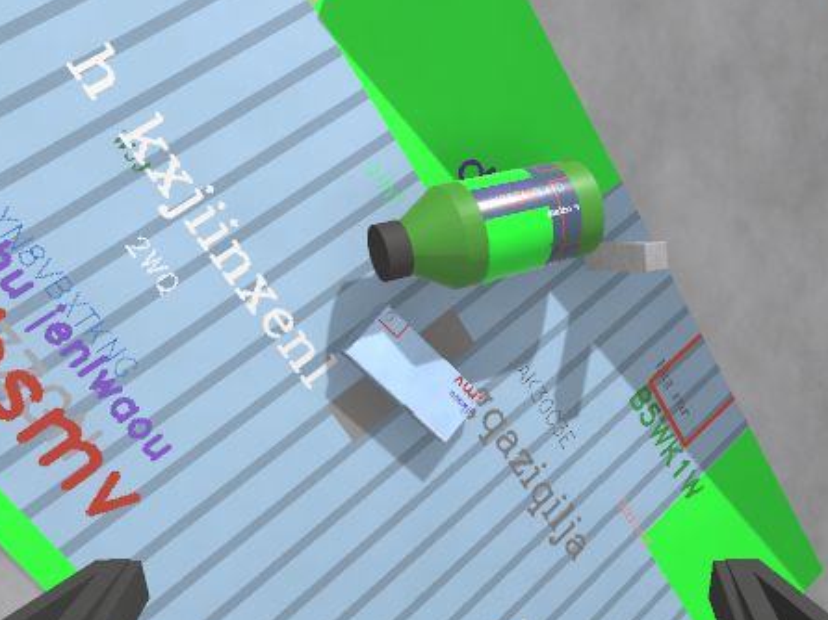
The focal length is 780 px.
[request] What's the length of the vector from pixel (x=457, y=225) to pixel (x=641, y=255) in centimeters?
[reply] 11.3 cm
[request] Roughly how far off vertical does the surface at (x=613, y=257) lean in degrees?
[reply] 0°
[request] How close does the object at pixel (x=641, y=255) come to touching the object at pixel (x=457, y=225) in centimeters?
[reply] 1.9 cm
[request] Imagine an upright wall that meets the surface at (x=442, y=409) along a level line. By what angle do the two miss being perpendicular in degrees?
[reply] 0°
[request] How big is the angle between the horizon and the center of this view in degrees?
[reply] 68°
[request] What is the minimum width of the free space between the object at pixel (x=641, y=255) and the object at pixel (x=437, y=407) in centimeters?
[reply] 10.6 cm
